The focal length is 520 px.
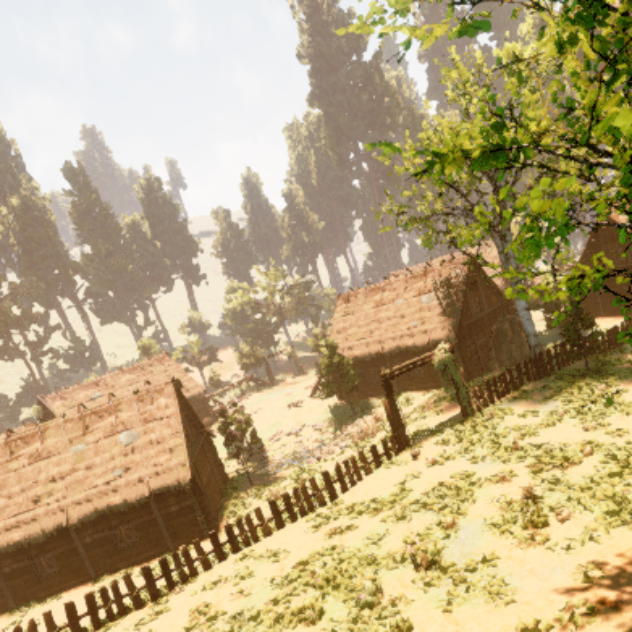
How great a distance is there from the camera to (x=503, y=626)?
9.13 m

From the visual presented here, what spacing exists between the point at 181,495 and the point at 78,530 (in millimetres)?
5208

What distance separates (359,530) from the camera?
16.1m

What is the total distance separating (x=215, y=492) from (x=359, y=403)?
13.5 metres

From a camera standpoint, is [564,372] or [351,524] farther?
[564,372]

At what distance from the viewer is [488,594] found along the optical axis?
10.3m

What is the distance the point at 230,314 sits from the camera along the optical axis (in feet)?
257

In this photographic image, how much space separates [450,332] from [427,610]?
24.0m

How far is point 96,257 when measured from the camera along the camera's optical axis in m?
83.4

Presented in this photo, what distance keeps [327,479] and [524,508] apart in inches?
344

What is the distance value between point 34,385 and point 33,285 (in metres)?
14.0

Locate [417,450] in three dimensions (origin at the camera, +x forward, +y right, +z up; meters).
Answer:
(21.04, 4.33, -5.72)

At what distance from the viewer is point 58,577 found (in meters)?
24.7

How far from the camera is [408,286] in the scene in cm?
3838

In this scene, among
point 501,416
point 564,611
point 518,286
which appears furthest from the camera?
point 501,416

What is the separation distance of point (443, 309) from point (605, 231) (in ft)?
46.3

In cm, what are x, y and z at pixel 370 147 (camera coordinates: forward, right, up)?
(599, 63, 180)

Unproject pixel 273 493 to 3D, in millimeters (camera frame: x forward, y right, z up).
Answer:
(25452, -2102, -9134)

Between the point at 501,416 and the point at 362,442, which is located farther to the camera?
the point at 362,442

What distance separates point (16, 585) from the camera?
80.3ft

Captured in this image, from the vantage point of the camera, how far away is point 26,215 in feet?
268

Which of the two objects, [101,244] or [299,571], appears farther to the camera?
[101,244]

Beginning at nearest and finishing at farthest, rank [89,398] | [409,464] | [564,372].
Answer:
1. [409,464]
2. [564,372]
3. [89,398]
